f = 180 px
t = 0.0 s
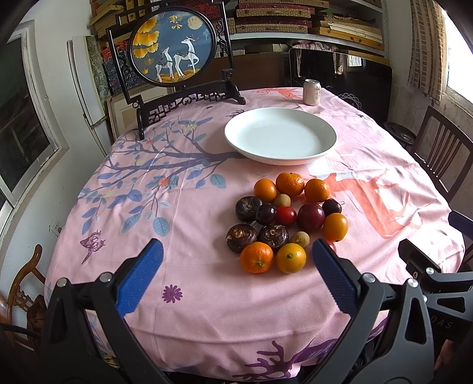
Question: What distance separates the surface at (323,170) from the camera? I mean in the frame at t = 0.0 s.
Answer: about 320 mm

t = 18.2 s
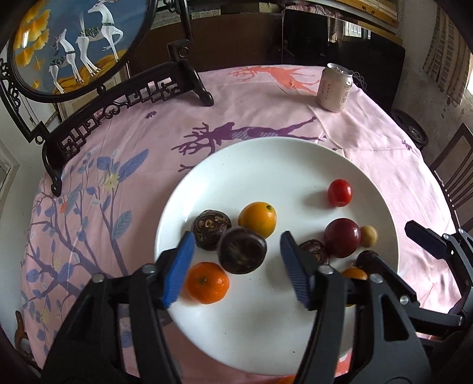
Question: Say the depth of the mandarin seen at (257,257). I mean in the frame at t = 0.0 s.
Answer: about 189 mm

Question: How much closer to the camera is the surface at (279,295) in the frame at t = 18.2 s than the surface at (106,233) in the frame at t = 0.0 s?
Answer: 114 mm

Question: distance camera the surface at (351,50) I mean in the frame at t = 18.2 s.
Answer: about 1254 mm

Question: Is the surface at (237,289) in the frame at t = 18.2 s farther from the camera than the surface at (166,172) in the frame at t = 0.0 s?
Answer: no

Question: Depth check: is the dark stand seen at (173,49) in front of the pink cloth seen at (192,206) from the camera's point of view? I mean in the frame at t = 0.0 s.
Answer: no

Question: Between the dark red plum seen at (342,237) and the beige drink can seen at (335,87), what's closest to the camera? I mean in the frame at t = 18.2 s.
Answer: the dark red plum

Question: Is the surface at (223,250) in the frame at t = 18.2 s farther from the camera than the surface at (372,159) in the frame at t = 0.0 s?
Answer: no

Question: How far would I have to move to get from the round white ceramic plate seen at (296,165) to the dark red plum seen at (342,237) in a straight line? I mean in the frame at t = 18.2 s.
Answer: about 108 mm

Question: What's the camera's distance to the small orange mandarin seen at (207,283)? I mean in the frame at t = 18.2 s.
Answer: about 131 mm

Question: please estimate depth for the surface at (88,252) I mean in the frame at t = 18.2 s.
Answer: about 177 mm

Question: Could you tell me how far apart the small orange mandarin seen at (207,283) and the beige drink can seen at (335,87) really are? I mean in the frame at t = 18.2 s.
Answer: about 359 mm

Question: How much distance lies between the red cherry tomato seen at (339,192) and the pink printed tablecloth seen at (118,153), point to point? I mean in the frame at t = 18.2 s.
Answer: about 339 mm

